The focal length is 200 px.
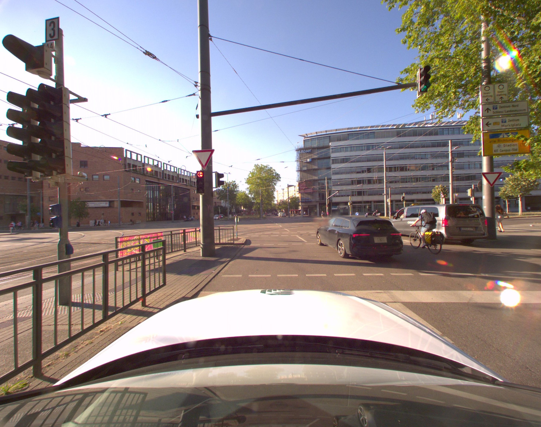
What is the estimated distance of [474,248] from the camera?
8.12 m

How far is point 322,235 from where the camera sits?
29.5 ft

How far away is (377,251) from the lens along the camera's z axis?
18.9 ft

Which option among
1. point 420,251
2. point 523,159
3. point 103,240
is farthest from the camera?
point 103,240

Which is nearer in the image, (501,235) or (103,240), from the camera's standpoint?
(501,235)

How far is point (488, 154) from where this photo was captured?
10062 millimetres

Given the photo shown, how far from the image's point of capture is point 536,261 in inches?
238

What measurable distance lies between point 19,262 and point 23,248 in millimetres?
6629

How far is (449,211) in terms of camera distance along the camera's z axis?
8686 mm

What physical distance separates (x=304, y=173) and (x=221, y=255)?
5952 cm

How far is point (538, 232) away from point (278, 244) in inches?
583

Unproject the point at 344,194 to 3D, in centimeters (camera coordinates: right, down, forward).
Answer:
(2056, -509, 5939)

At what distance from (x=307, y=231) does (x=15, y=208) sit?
82265mm

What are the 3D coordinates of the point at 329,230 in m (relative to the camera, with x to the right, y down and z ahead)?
(2.18, 0.72, 8.05)

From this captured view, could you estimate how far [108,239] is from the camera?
15.9 metres

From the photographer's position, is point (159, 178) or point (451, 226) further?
point (159, 178)

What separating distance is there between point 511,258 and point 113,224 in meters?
67.7

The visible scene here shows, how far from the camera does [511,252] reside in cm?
726

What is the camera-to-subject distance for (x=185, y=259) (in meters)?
7.16

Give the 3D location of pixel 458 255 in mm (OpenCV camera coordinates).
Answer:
(6450, 1483, 7089)

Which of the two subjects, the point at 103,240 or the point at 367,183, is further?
the point at 367,183

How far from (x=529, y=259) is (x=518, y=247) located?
278 cm

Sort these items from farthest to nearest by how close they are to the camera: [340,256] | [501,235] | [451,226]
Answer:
[501,235], [451,226], [340,256]
